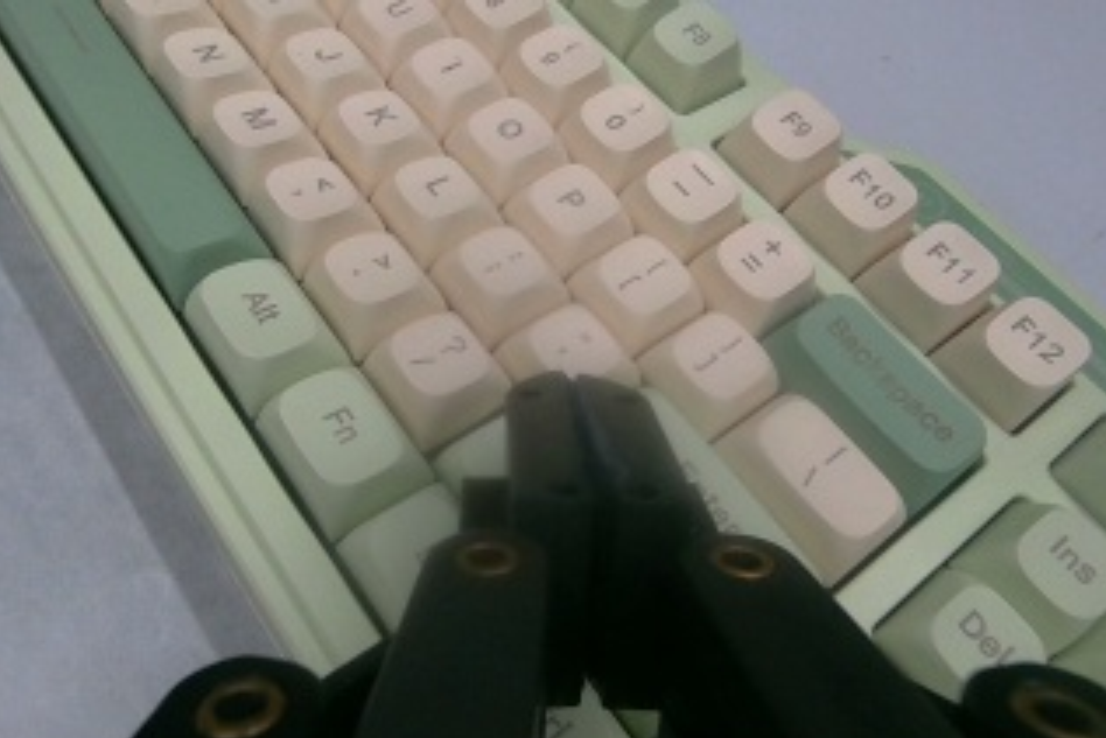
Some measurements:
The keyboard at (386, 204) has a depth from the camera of 13.0 centimetres.
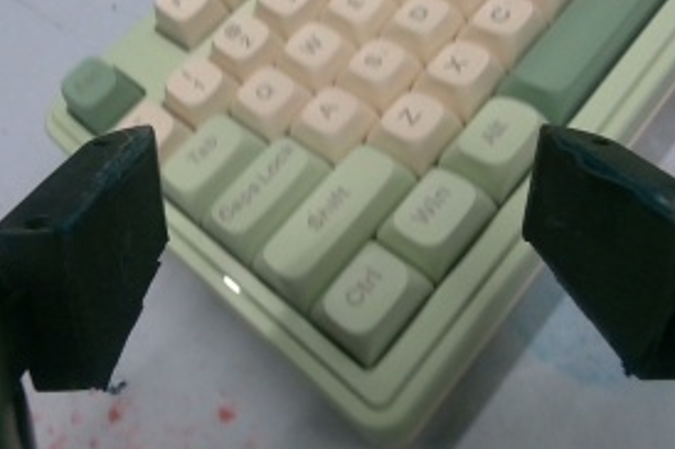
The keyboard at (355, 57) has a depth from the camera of 14.2 centimetres.
